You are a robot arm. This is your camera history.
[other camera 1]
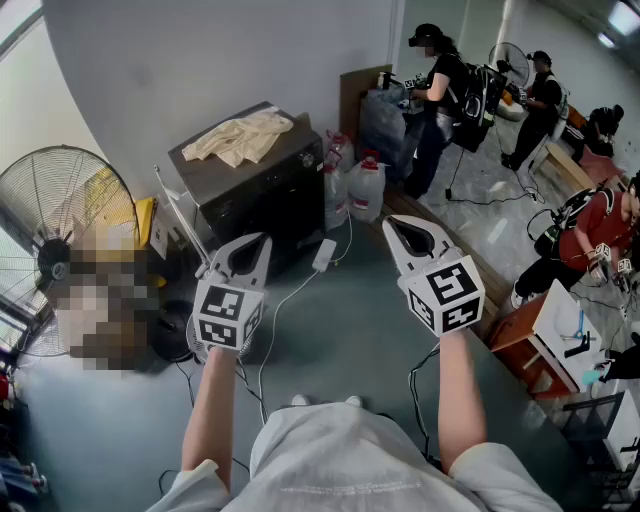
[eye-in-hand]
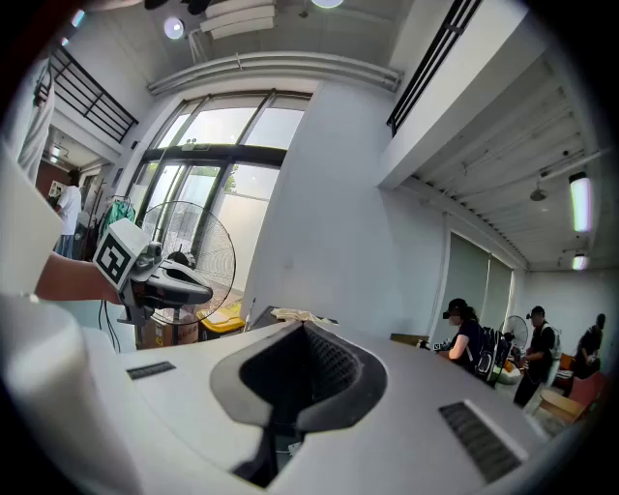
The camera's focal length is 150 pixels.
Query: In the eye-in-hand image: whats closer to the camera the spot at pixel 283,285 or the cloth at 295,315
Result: Closer: the cloth at 295,315
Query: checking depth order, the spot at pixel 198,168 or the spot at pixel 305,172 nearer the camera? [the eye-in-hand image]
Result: The nearer one is the spot at pixel 305,172.
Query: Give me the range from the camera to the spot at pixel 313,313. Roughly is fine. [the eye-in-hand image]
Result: Depth: 142 centimetres.
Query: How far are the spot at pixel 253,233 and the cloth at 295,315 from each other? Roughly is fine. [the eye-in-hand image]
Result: It comes to 118 centimetres.
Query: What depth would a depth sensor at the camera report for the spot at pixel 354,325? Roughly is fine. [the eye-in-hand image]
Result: 142 centimetres, roughly.
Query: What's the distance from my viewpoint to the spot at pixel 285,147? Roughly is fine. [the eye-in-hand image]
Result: Depth: 182 centimetres.
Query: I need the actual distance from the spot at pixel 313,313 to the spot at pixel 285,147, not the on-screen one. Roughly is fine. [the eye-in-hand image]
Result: Estimated: 216 centimetres.
